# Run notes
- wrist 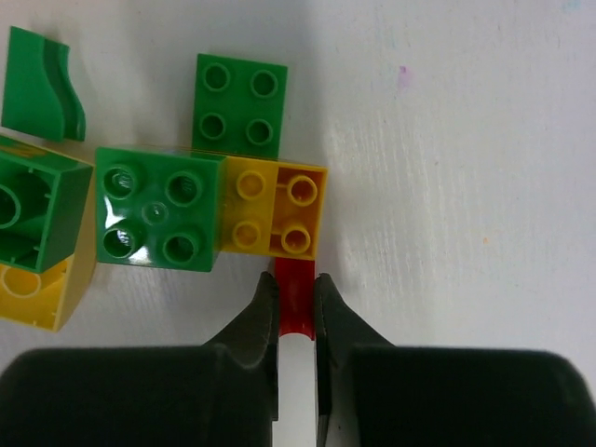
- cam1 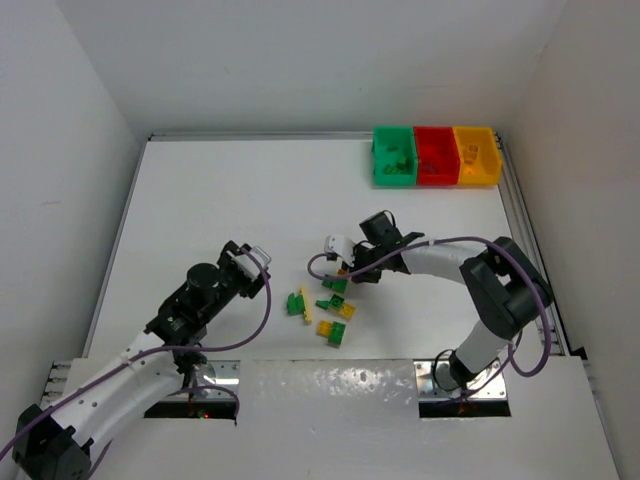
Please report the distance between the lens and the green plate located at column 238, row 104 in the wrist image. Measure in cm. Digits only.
12.6
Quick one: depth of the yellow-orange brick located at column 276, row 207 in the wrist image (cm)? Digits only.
12.0
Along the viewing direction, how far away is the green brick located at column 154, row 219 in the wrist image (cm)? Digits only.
9.7
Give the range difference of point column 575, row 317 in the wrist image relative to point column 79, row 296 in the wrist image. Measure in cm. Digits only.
3.0
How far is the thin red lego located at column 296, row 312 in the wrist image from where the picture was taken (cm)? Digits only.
13.9
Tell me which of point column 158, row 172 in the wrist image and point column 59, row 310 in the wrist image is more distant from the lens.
point column 59, row 310 in the wrist image
